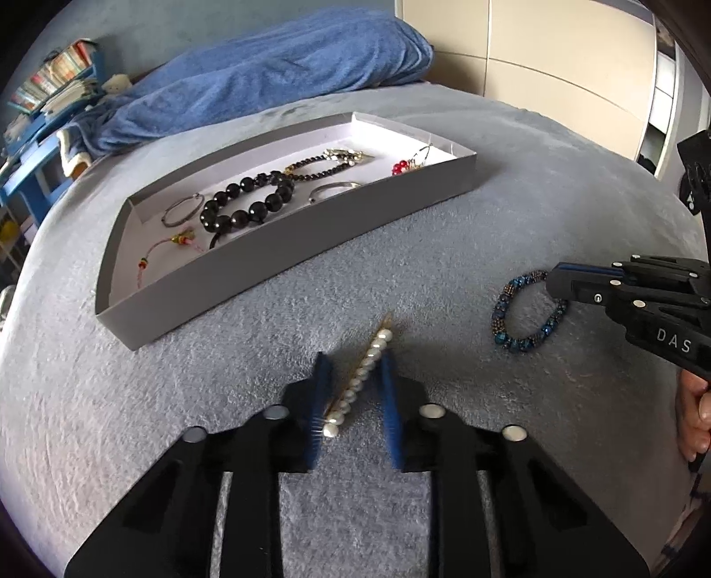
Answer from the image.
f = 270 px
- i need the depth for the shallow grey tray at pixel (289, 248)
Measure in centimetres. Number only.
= 14.9
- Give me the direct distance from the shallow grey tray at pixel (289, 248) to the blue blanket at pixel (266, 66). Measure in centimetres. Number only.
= 89.1
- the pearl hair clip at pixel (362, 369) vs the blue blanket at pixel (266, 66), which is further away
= blue blanket
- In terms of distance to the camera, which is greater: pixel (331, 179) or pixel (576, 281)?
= pixel (331, 179)
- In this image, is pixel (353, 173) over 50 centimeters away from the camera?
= No
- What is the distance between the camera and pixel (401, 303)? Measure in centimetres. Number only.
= 14.0
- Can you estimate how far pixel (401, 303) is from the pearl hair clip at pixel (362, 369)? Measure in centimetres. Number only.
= 4.4
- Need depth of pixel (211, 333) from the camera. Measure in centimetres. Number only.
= 13.3
